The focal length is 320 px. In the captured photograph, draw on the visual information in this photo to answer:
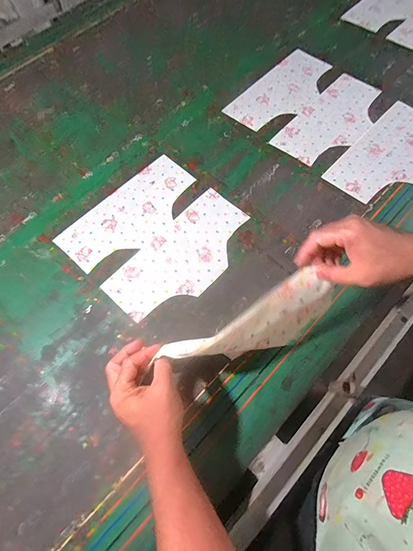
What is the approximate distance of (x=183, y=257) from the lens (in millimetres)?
626

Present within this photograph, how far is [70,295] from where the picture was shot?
0.607 metres

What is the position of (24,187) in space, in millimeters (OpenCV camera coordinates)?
(-418, -201, 726)

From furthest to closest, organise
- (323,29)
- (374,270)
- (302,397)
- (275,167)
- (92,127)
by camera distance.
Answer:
(323,29)
(92,127)
(275,167)
(302,397)
(374,270)

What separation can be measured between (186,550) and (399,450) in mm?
252

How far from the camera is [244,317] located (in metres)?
0.432

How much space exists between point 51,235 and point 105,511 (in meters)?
0.508

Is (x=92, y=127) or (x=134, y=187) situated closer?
(x=134, y=187)

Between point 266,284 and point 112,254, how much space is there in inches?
12.21

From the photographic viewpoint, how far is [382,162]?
69.4cm

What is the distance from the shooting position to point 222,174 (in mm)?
706

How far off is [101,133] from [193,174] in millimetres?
273

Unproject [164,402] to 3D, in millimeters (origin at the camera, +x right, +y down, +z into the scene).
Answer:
(-53, 159, 396)

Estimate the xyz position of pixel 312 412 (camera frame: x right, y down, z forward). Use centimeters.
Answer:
(17.1, 22.0, 50.8)

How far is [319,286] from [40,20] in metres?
1.754

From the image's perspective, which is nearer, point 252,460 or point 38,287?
point 252,460

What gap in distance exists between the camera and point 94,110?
2.702 ft

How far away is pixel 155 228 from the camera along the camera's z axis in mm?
655

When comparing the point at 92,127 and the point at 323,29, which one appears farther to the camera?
the point at 323,29

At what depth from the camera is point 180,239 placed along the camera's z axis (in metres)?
0.643

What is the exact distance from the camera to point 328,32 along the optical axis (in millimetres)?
875

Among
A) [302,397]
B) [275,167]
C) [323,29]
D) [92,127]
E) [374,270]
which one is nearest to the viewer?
[374,270]

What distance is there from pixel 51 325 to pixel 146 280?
0.192 meters
